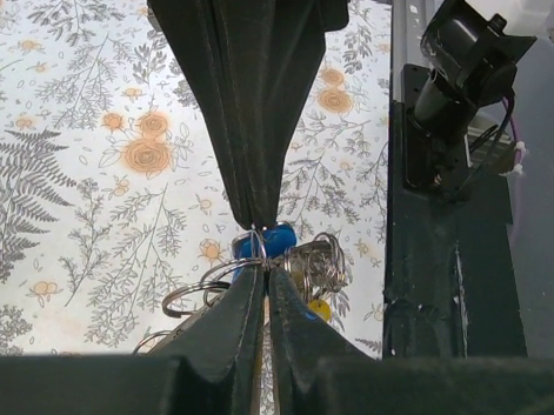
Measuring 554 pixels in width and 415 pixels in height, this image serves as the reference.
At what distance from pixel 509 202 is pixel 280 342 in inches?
18.26

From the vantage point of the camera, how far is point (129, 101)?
0.472m

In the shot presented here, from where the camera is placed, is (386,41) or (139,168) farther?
(386,41)

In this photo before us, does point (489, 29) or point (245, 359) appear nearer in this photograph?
point (245, 359)

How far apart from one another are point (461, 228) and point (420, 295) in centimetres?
9.3

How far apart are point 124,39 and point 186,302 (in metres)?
0.331

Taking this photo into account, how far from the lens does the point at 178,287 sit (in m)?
0.366

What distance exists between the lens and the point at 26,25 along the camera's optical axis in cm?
51.3

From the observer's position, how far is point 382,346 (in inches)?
14.49

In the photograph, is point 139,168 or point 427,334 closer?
point 427,334

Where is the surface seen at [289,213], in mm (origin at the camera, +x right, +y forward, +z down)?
(12, 426, 6)

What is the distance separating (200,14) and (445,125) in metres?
0.416

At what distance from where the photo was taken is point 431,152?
0.494m

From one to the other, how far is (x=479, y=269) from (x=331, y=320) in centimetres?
15.6

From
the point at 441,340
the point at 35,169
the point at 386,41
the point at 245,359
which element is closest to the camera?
the point at 245,359

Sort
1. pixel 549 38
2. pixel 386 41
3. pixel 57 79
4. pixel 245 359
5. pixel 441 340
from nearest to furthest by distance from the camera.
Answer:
pixel 245 359 → pixel 441 340 → pixel 57 79 → pixel 386 41 → pixel 549 38

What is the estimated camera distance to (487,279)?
0.419m

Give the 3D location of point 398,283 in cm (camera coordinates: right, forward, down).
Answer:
(10.6, 40.4, 6.7)

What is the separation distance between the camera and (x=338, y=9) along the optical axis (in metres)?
0.169

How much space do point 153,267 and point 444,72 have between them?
317mm

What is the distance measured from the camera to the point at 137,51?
520mm

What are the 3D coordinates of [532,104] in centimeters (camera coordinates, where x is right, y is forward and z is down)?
(32.3, 58.7, -13.1)

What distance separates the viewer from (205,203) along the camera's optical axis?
41.6cm
